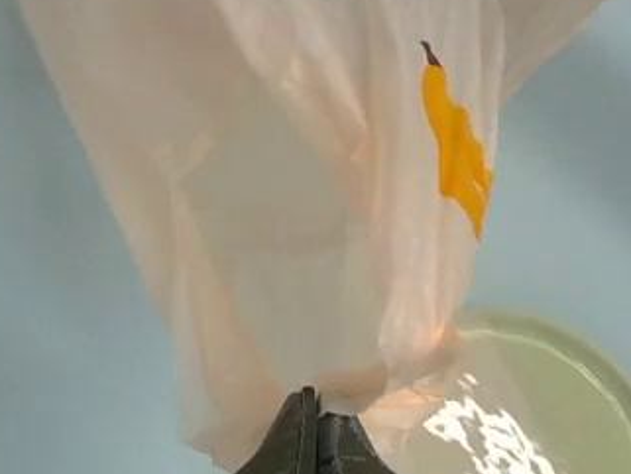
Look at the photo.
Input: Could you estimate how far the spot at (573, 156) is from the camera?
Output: 46.7 centimetres
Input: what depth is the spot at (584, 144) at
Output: 47.2 centimetres
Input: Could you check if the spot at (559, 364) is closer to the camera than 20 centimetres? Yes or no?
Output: no
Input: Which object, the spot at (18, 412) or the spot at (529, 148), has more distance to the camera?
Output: the spot at (529, 148)
